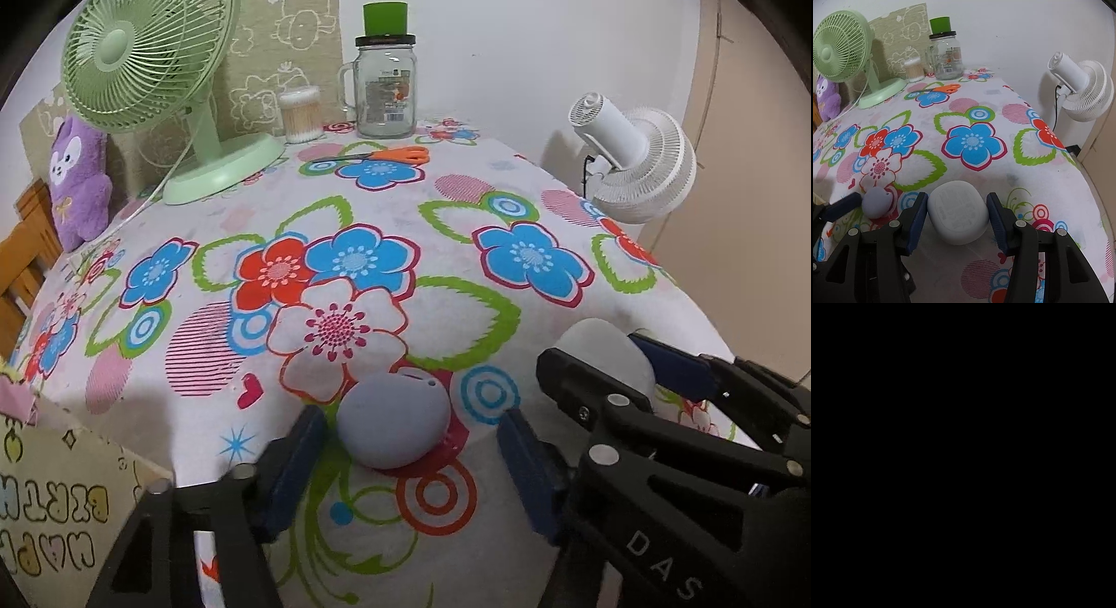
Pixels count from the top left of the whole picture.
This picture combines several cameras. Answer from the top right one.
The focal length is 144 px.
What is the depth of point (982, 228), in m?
0.10
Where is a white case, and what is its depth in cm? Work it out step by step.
Position in the image: (958, 214)
Endpoints: (932, 225), (983, 199)
Size in the image = √((983 − 932)² + (225 − 199)²) = 57 px
True size ≈ 4.3 cm
Distance from the camera = focal length × true size ÷ size in the image = 144 × 4.3 ÷ 57 = 10.9 cm
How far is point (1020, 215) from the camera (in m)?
0.12
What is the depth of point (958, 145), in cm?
18.2
